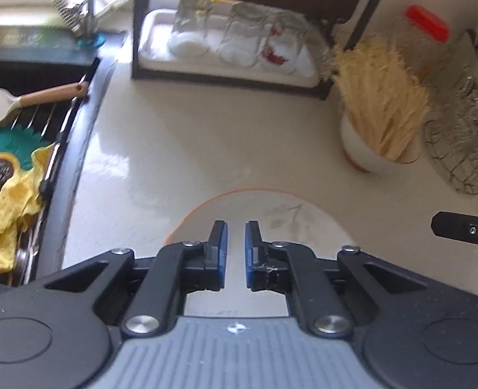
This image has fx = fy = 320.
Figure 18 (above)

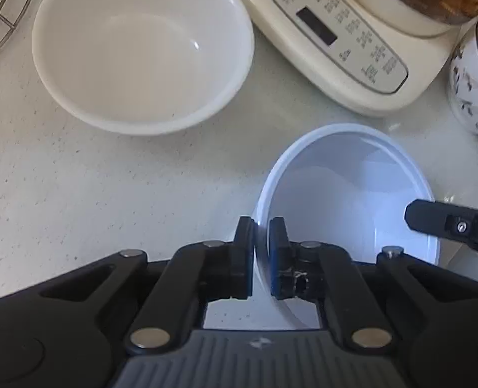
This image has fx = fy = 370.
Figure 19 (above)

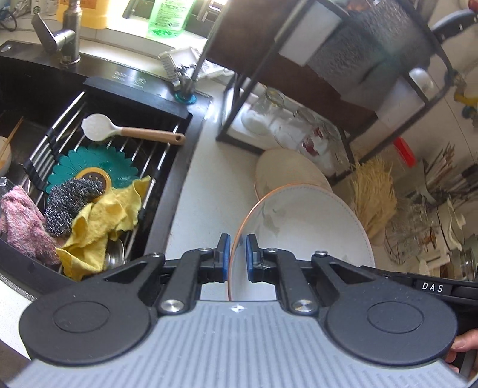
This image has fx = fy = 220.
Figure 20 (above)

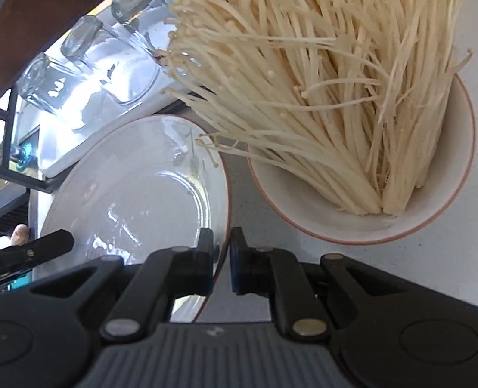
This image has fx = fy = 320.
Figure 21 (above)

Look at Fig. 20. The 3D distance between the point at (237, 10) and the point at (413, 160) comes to fifty-five centimetres.
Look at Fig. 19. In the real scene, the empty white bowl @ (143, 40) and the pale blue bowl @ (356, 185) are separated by sixteen centimetres, point to point.
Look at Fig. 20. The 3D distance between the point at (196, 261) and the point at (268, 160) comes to thirty-one centimetres.
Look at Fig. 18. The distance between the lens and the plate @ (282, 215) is thirty centimetres.
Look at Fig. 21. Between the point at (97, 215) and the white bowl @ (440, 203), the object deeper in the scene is the point at (97, 215).
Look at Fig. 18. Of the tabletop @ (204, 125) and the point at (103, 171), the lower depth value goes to the point at (103, 171).
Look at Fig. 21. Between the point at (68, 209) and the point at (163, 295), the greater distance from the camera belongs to the point at (68, 209).
